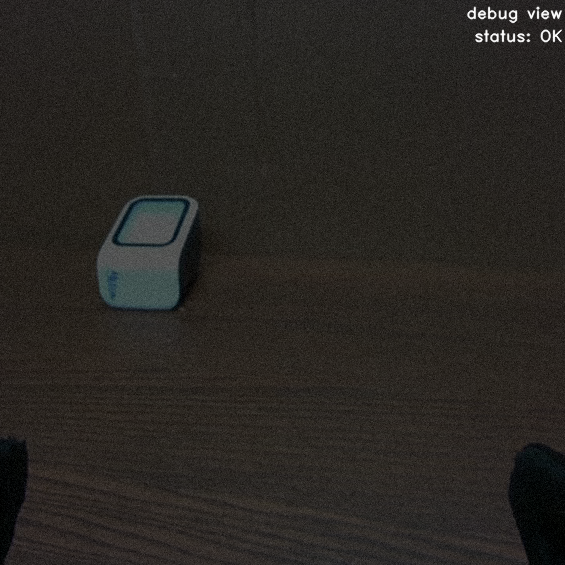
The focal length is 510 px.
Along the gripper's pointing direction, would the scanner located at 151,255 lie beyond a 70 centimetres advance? no
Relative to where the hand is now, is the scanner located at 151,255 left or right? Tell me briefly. Left, no doubt.
